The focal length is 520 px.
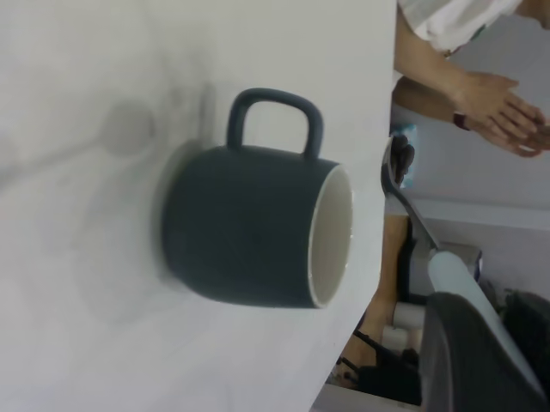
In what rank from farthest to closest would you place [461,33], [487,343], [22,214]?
[461,33], [22,214], [487,343]

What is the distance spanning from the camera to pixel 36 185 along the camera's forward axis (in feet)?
0.718

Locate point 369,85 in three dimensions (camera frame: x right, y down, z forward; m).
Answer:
(0.116, -0.166, 0.690)

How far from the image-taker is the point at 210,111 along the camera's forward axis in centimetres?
33.4

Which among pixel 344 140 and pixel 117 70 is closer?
pixel 117 70

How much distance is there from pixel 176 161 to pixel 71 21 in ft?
0.323

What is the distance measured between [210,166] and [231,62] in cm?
10.0

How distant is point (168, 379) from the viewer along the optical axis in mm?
323

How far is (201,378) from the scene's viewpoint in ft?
1.187

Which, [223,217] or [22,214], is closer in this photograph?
[22,214]

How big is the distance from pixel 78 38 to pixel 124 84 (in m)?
0.034

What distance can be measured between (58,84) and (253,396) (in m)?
0.316

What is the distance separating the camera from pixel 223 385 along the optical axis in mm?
394

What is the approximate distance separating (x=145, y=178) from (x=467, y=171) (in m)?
1.450

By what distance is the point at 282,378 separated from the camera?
0.510 metres

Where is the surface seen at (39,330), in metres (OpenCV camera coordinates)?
(-0.104, 0.051, 0.229)

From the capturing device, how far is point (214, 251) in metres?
0.273

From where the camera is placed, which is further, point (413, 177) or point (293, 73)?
point (413, 177)

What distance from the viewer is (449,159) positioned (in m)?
1.590

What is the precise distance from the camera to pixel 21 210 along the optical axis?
0.214 meters

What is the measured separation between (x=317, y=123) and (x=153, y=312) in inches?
5.58

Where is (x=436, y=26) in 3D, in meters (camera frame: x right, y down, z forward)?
(0.280, -0.335, 0.952)

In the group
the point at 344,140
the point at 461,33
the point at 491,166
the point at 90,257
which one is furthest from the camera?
the point at 491,166
